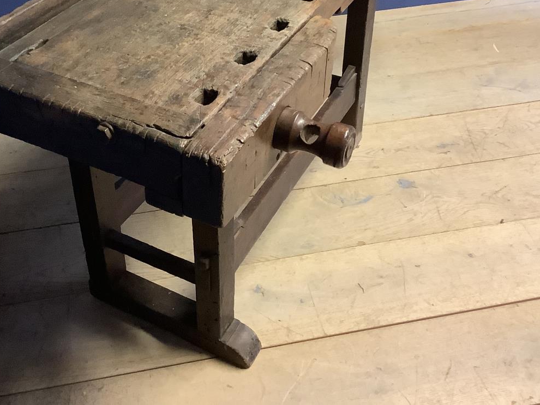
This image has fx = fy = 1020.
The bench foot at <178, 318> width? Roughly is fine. Approx. 0.1 metres.
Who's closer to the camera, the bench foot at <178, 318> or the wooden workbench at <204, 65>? The wooden workbench.
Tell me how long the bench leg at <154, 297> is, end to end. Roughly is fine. Approx. 0.7 metres.
